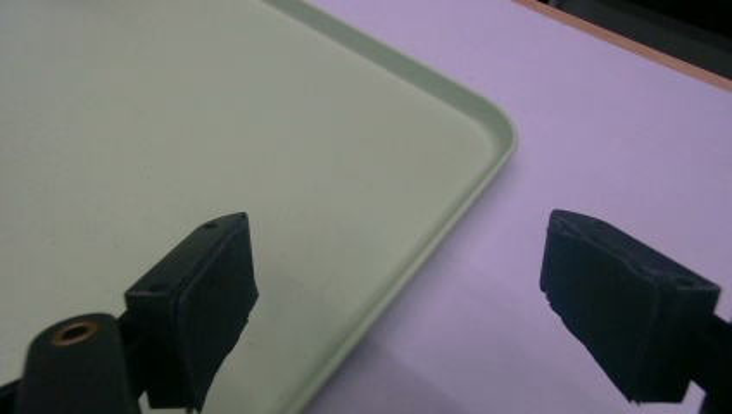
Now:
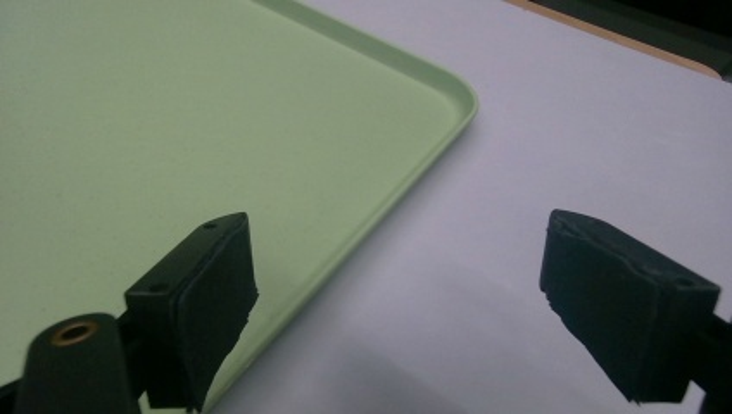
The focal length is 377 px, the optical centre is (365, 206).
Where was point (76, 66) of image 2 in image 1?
[88, 81]
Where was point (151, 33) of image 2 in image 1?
[169, 44]
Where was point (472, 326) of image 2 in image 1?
[512, 411]
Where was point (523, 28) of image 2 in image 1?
[563, 46]
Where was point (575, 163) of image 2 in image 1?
[623, 207]
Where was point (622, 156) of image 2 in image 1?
[674, 200]
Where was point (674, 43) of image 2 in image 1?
[708, 55]
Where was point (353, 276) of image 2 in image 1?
[379, 344]
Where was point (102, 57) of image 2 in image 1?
[116, 71]
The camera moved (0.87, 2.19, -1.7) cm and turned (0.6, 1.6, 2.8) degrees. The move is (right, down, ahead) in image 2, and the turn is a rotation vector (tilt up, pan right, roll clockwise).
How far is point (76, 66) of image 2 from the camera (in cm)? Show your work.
Same point in image 1: (88, 81)
Lens distortion: small
Without the rotation = (88, 81) rotated by (-0.6, -1.6, -2.8) degrees = (67, 97)
Disparity in y = 97 - 66 = 31 px
Pixels from centre = 97 - 206 = -109 px
Depth = (focal length * move down - pixels from centre * move ahead) / disparity = (377 * 2.19 - (-109) * (-1.7)) / 31 = (825.63 - 185.3) / 31 = 640.33 / 31 = 20.7 cm
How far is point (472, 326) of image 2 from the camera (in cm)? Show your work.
Same point in image 1: (512, 411)
Lens distortion: small
Without the rotation = (512, 411) rotated by (-0.6, -1.6, -2.8) degrees = (511, 407)
Disparity in y = 407 - 326 = 81 px
Pixels from centre = 407 - 206 = 201 px
Depth = (focal length * move down - pixels from centre * move ahead) / disparity = (377 * 2.19 - 201 * (-1.7)) / 81 = (825.63 - (-341.7)) / 81 = 1167.33 / 81 = 14.4 cm
